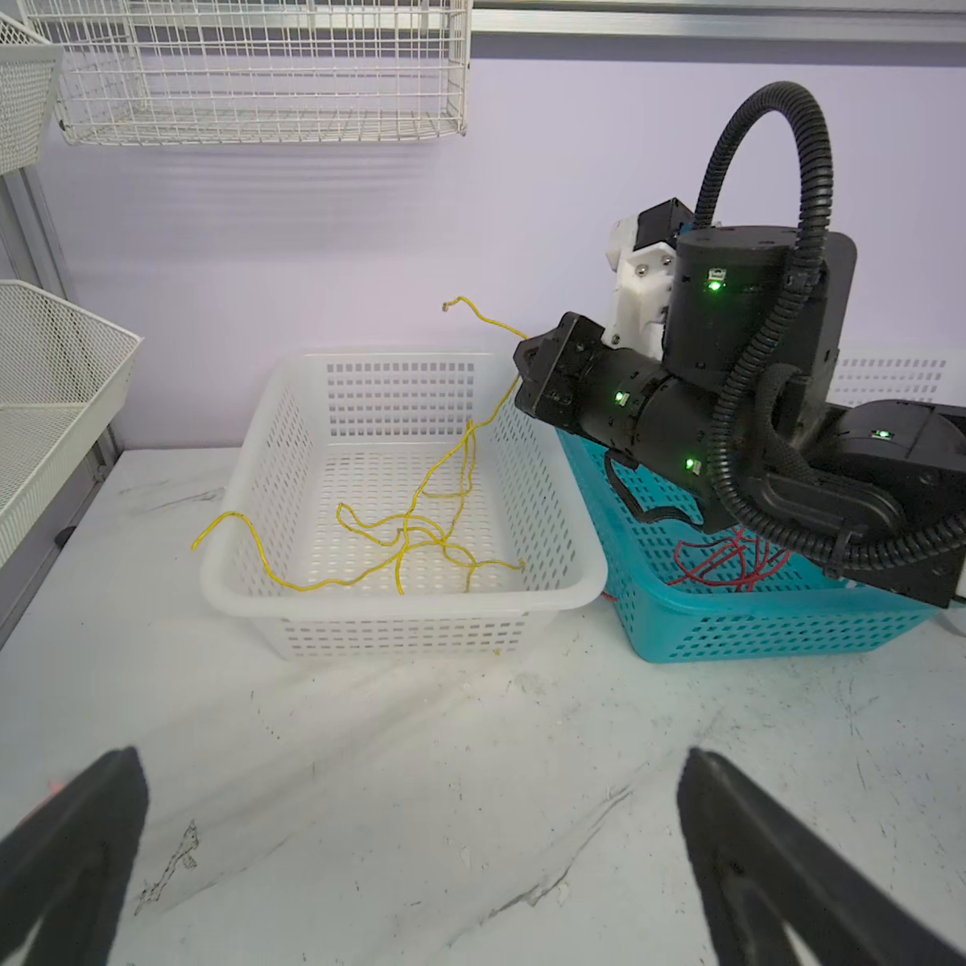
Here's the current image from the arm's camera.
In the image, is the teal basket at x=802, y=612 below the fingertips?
no
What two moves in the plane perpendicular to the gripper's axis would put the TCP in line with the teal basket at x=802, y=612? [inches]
9.3 inches to the right, 5.0 inches down
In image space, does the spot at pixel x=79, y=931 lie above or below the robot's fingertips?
below
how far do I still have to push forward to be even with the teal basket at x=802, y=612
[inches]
~7.6 inches
